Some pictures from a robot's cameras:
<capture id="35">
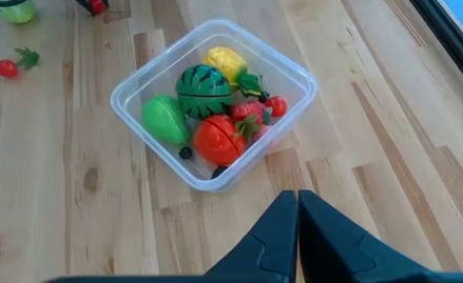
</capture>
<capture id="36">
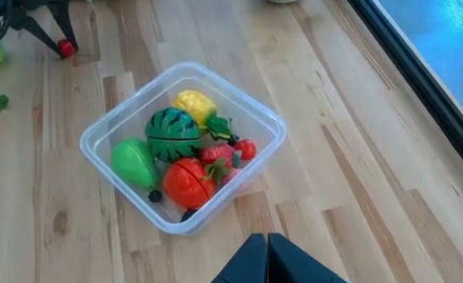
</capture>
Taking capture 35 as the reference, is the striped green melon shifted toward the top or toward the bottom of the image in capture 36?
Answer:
toward the bottom
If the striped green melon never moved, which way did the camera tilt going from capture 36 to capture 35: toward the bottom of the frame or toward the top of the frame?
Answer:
toward the bottom of the frame
